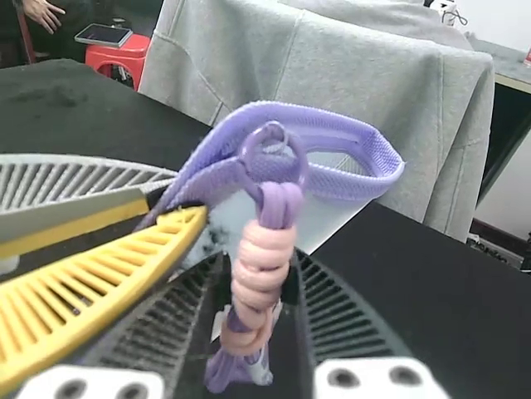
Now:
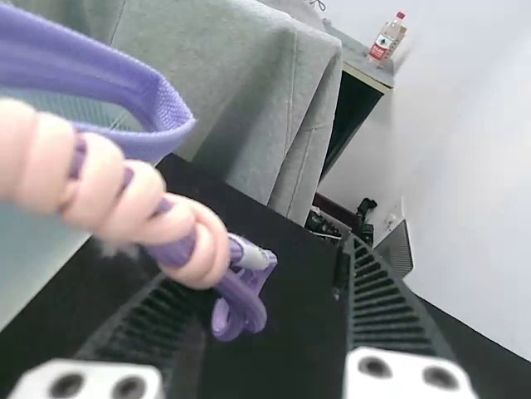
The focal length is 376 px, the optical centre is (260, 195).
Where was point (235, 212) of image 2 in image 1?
[392, 228]
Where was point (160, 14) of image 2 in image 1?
[315, 64]
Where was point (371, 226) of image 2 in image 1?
out of view
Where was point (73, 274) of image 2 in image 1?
hidden
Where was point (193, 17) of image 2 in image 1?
[343, 62]
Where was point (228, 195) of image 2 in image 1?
[384, 213]
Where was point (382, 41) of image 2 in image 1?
out of view
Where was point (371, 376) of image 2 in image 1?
on the gripper
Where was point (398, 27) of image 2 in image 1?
out of view
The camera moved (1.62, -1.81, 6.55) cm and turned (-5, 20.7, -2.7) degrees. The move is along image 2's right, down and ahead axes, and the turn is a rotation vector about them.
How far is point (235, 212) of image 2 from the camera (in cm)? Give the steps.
Same point in image 1: (392, 228)
Lens distortion: small
Corrected for the turn = (392, 228) rotated by (5, -20.7, 2.7) degrees = (250, 197)
Parallax in x = 250 − 235 = 15 px
Pixels from centre = 250 − 260 = -10 px
Depth = (focal length × move right − pixels from centre × move ahead) / parallax = (376 × 1.62 − (-10) × 6.55) / 15 = (609.12 − (-65.5)) / 15 = 674.62 / 15 = 45.0 cm
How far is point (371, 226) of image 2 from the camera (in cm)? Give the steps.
Same point in image 1: out of view, so can't triangulate
Depth ≈ 189.0 cm
